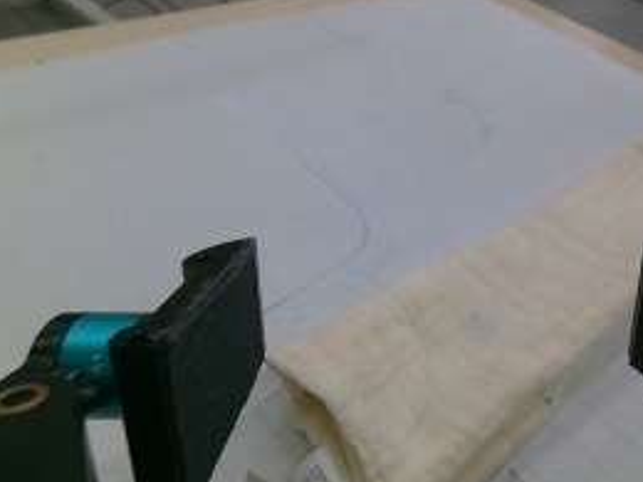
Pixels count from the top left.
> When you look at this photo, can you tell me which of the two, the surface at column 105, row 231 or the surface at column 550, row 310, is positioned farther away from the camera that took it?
the surface at column 105, row 231
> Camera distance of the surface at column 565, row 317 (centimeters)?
approximately 20.1 cm
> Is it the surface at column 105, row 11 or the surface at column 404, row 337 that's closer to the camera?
the surface at column 404, row 337
